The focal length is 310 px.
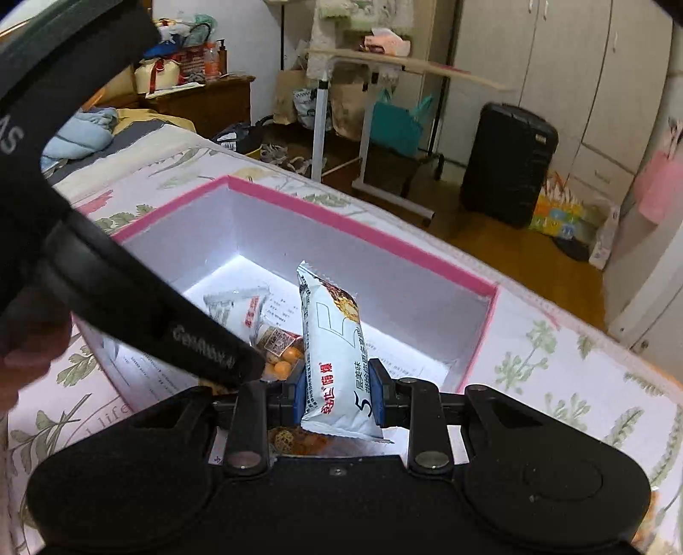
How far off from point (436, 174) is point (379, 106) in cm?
53.1

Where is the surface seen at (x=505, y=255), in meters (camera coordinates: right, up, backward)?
(0.694, 0.171, -1.182)

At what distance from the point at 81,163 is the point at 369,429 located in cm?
98.8

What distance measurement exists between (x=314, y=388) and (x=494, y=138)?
1400 mm

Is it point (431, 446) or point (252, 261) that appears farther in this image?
point (252, 261)

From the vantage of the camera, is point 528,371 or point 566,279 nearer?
point 528,371

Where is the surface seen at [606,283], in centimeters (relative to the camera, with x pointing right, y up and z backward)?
(124.4, 6.5, -107.9)

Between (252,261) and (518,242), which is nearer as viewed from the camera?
(252,261)

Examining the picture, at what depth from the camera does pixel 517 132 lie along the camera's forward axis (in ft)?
3.413

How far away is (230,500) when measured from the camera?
46mm

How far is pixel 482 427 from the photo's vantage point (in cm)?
6.9

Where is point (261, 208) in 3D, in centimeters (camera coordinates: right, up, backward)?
(-7.5, 8.8, -30.2)

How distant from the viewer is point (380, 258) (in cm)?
25.2

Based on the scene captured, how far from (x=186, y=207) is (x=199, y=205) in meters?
0.016

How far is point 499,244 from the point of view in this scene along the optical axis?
1230 millimetres

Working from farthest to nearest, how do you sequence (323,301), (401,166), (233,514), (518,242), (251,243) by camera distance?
(401,166)
(518,242)
(251,243)
(323,301)
(233,514)

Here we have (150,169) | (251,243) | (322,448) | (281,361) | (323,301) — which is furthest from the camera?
(150,169)

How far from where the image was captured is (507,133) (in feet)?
3.508

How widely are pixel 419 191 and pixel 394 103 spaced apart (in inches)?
21.86

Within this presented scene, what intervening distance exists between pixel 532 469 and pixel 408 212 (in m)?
1.327

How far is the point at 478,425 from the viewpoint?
0.072m

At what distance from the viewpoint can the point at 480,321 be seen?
220mm

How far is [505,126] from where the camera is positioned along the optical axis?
3.453 ft
